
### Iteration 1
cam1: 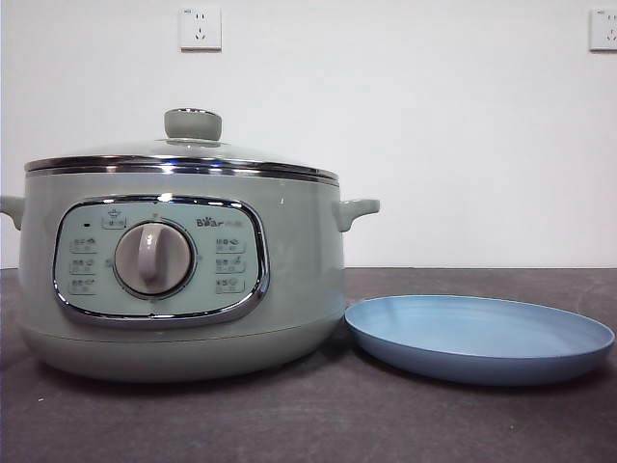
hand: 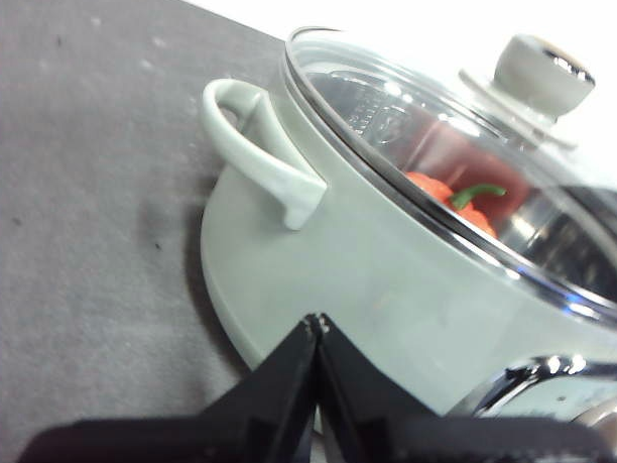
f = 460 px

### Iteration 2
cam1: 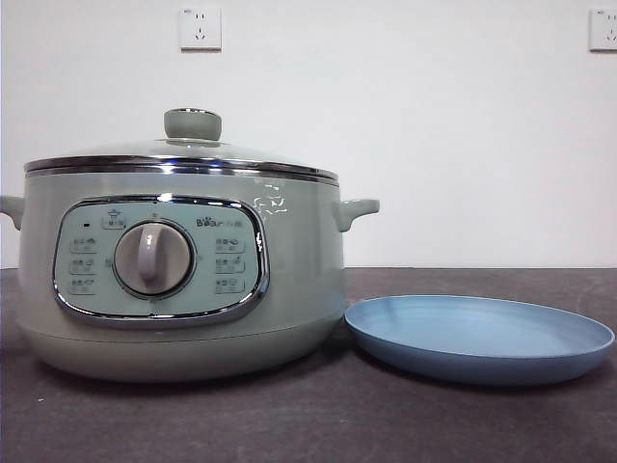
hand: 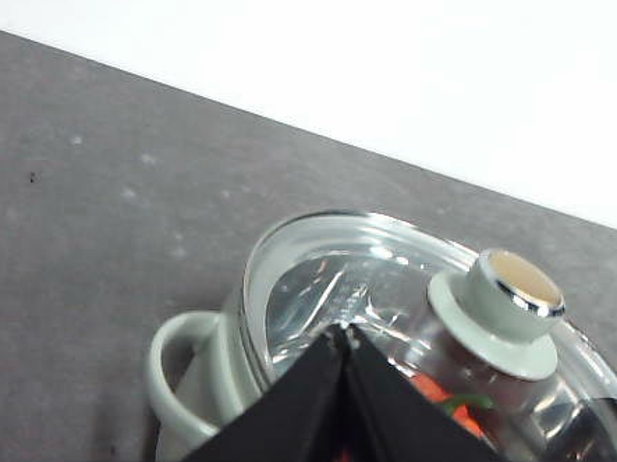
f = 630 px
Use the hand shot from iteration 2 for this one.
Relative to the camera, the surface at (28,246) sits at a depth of 45.7 centimeters.
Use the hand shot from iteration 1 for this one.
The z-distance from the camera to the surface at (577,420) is 18.8 centimeters.
